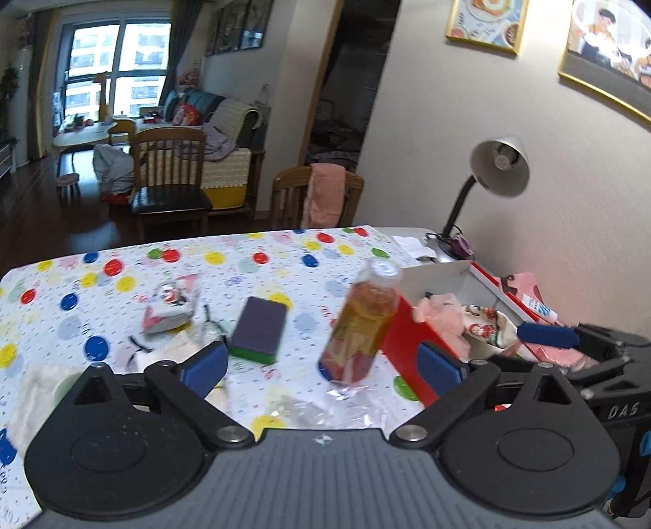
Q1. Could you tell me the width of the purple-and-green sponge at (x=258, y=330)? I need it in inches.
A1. 2.7in

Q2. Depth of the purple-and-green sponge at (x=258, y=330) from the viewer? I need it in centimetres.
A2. 41.8cm

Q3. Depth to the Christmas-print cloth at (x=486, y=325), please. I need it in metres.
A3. 0.449m

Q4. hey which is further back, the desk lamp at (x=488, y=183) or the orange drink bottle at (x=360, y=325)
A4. The desk lamp

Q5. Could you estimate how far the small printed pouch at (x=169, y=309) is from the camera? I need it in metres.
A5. 0.394m

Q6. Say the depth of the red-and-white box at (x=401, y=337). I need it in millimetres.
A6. 429mm

